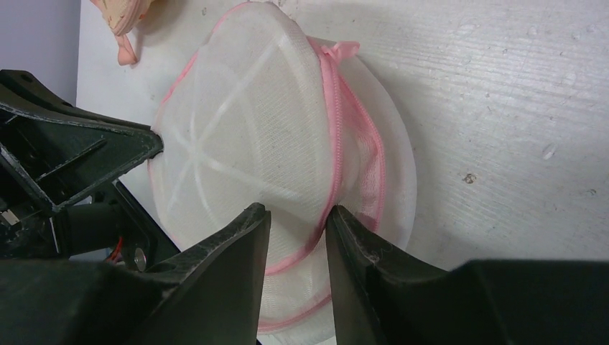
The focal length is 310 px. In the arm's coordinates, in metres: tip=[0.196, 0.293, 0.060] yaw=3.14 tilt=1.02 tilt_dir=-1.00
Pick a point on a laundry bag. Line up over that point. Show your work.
Laundry bag: pixel (280, 141)
Spot straight below the gripper: (295, 210)
Gap right in the image: about 0.004 m
Gap up in the image: about 0.032 m
Image right, in the arm's axes = (cos(yaw), sin(yaw)) = (cos(3.14), sin(3.14)) = (-1.000, 0.002)
Image up, in the arm's axes = (-sin(yaw), cos(yaw)) = (-0.002, -1.000)
Move = gap right * image right + gap up * image up = 0.004 * (-1.000, 0.002) + 0.032 * (-0.002, -1.000) = (-0.004, -0.032) m
Goal = tip + move = (0.196, 0.293) + (-0.004, -0.032) = (0.192, 0.261) m
Length of the move = sqrt((-0.004)^2 + (-0.032)^2) = 0.032 m
Already lined up (within 0.02 m)? 0.032 >= 0.02, so no
